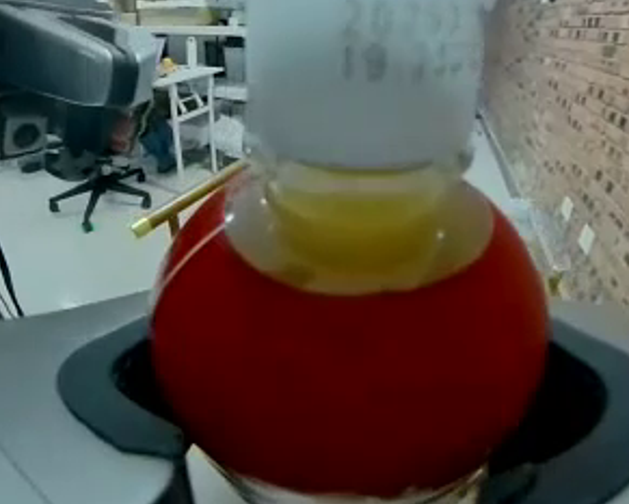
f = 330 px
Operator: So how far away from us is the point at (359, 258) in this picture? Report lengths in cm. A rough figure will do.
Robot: Close to 7 centimetres.
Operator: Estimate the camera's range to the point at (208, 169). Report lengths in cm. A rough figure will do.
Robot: 239 centimetres from the camera.
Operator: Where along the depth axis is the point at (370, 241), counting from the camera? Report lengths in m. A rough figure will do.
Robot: That's 0.07 metres.
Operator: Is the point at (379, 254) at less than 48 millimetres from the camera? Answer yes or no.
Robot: no
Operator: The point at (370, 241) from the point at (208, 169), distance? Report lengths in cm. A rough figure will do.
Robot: roughly 253 centimetres
